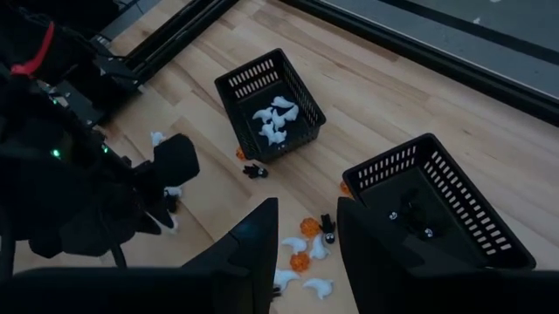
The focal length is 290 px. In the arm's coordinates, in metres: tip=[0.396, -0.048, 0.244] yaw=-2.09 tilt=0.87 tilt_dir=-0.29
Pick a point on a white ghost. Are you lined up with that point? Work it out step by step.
White ghost: pixel (319, 283)
Going straight down, the gripper lands at: (347, 272)
Error right in the image: about -0.031 m
Error up in the image: about -0.012 m
Image right, in the arm's axes = (cos(yaw), sin(yaw)) = (cos(-2.09), sin(-2.09)) = (-0.496, -0.868)
Image up, in the arm's axes = (-sin(yaw), cos(yaw)) = (0.868, -0.496)
Move = error right * image right + error up * image up = -0.031 * (-0.496, -0.868) + (-0.012) * (0.868, -0.496) = (0.005, 0.033) m
New position = tip + move = (0.396, -0.048) + (0.005, 0.033) = (0.401, -0.015) m
Length of the move = sqrt(0.005^2 + 0.033^2) = 0.033 m
Lined up (within 0.02 m)? 0.033 >= 0.02, so no
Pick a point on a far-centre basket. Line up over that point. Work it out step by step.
Far-centre basket: pixel (266, 78)
Going straight down, the gripper lands at: (347, 272)
Error right in the image: about -0.094 m
Error up in the image: about 0.289 m
Image right, in the arm's axes = (cos(yaw), sin(yaw)) = (cos(-2.09), sin(-2.09)) = (-0.496, -0.868)
Image up, in the arm's axes = (-sin(yaw), cos(yaw)) = (0.868, -0.496)
Move = error right * image right + error up * image up = -0.094 * (-0.496, -0.868) + 0.289 * (0.868, -0.496) = (0.297, -0.062) m
New position = tip + move = (0.396, -0.048) + (0.297, -0.062) = (0.693, -0.110) m
Length of the move = sqrt(0.297^2 + (-0.062)^2) = 0.303 m
Lined up to begin with (within 0.02 m)? 0.303 >= 0.02, so no
